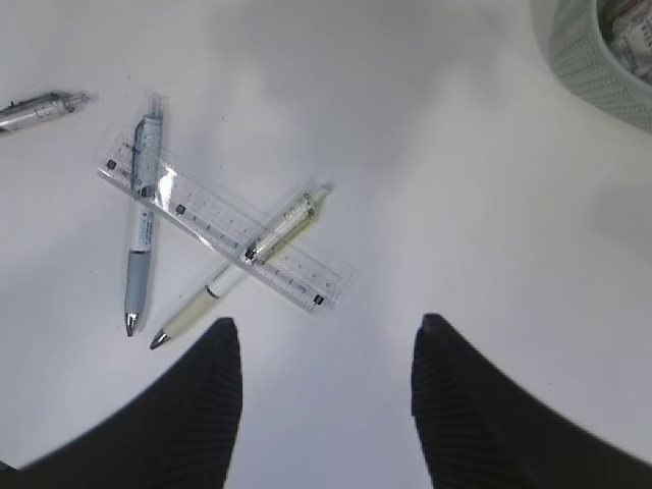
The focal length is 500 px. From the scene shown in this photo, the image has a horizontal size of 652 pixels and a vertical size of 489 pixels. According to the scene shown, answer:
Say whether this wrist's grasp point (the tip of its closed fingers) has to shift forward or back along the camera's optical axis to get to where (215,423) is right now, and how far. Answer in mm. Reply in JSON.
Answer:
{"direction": "back", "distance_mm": 25}

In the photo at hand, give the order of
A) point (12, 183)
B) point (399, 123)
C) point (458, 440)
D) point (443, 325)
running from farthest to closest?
point (12, 183) > point (399, 123) > point (443, 325) > point (458, 440)

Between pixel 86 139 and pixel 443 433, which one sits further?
pixel 86 139

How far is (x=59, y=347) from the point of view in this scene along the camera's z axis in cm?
33.1

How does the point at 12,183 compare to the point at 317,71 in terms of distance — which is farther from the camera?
the point at 12,183

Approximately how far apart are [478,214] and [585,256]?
66 millimetres

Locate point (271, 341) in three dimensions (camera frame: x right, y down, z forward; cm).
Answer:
(-3.6, 7.4, 31.8)

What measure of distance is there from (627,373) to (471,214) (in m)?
0.132

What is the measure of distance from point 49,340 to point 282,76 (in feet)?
0.750

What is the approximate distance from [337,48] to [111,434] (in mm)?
266

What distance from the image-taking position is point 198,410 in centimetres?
8.5

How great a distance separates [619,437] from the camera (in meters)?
0.303

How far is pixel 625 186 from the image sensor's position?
290 mm

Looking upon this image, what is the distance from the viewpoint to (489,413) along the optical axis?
0.077 meters

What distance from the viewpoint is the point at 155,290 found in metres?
0.321

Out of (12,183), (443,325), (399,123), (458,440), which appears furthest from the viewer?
(12,183)

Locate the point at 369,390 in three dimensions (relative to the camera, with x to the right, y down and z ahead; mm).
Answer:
(26, 104, 315)

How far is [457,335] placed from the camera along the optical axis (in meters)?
0.103

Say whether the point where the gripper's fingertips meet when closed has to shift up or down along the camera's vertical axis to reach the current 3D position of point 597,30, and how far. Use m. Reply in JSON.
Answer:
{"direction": "up", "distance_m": 0.102}

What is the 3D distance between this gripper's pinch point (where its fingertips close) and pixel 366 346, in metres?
0.199

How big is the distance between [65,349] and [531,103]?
32.9 cm

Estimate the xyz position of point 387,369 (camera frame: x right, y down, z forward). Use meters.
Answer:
(0.037, 0.090, 0.312)

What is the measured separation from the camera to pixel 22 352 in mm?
333

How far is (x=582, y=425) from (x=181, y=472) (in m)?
0.300

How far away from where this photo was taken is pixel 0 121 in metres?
0.309

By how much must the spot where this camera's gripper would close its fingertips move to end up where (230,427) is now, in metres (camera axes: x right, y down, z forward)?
(-0.020, 0.018, -0.013)
